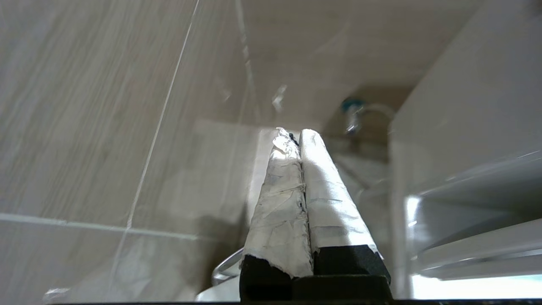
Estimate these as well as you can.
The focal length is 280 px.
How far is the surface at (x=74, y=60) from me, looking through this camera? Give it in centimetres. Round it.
Depth: 13 centimetres.
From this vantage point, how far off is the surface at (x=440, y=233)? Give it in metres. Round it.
Roughly 0.33 metres from the viewpoint.
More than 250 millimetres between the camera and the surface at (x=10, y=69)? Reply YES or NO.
NO
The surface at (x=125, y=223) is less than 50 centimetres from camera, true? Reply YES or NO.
YES
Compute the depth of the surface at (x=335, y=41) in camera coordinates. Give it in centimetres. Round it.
Around 45 centimetres.
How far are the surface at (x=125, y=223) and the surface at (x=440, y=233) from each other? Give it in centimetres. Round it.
Straight line: 35 centimetres.
